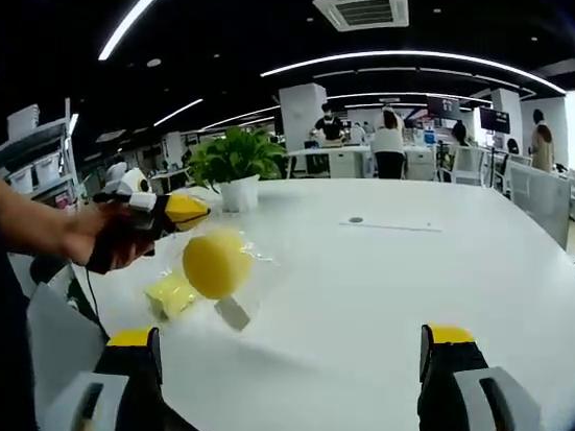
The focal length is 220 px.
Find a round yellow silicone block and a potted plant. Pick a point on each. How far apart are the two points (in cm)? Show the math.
Round yellow silicone block: pixel (216, 258), depth ~ 19.1 cm
Potted plant: pixel (232, 161), depth ~ 68.5 cm
Gap in the image plane ~ 28.9 cm
Depth gap = 68.5 - 19.1 = 49.4 cm
Total distance = sqrt(gap in the image plane**2 + depth gap**2) = sqrt(28.9**2 + 49.4**2) = 57.2 cm
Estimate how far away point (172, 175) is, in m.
5.10
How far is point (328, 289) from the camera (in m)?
0.36
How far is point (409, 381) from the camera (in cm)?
18.1
